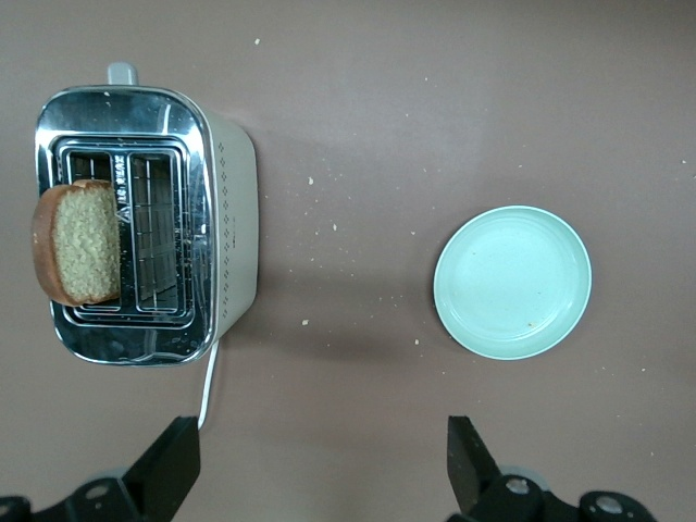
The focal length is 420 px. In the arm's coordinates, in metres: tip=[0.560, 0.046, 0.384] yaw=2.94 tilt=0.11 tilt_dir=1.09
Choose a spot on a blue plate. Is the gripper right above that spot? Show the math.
Blue plate: pixel (513, 272)
Where the gripper would land: (352, 256)
Gap right in the image ≈ 0.206 m
Gap up in the image ≈ -0.021 m
Image right, in the arm's axes = (cos(yaw), sin(yaw)) = (cos(2.94), sin(2.94)) = (-0.980, 0.200)
Image up, in the arm's axes = (-sin(yaw), cos(yaw)) = (-0.200, -0.980)
Move = gap right × image right + gap up × image up = 0.206 × (-0.980, 0.200) + (-0.021) × (-0.200, -0.980) = (-0.198, 0.062) m
Goal = tip + move = (0.560, 0.046) + (-0.198, 0.062) = (0.362, 0.108) m
Length of the move = √((-0.198)² + 0.062²) = 0.207 m
Lined up (within 0.02 m)? 0.207 ≥ 0.02, so no
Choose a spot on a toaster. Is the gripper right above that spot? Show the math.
Toaster: pixel (177, 163)
Where the gripper would land: (352, 256)
Gap right in the image ≈ -0.139 m
Gap up in the image ≈ 0.112 m
Image right, in the arm's axes = (cos(yaw), sin(yaw)) = (cos(2.94), sin(2.94)) = (-0.980, 0.200)
Image up, in the arm's axes = (-sin(yaw), cos(yaw)) = (-0.200, -0.980)
Move = gap right × image right + gap up × image up = -0.139 × (-0.980, 0.200) + 0.112 × (-0.200, -0.980) = (0.114, -0.138) m
Goal = tip + move = (0.560, 0.046) + (0.114, -0.138) = (0.674, -0.092) m
Length of the move = √(0.114² + (-0.138)²) = 0.179 m
Lined up (within 0.02 m)? 0.179 ≥ 0.02, so no
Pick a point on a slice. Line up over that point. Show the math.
Slice: pixel (76, 223)
Where the gripper would land: (352, 256)
Gap right in the image ≈ -0.216 m
Gap up in the image ≈ 0.065 m
Image right, in the arm's axes = (cos(yaw), sin(yaw)) = (cos(2.94), sin(2.94)) = (-0.980, 0.200)
Image up, in the arm's axes = (-sin(yaw), cos(yaw)) = (-0.200, -0.980)
Move = gap right × image right + gap up × image up = -0.216 × (-0.980, 0.200) + 0.065 × (-0.200, -0.980) = (0.199, -0.107) m
Goal = tip + move = (0.560, 0.046) + (0.199, -0.107) = (0.759, -0.061) m
Length of the move = √(0.199² + (-0.107)²) = 0.226 m
Already lined up (within 0.02 m)? 0.226 ≥ 0.02, so no
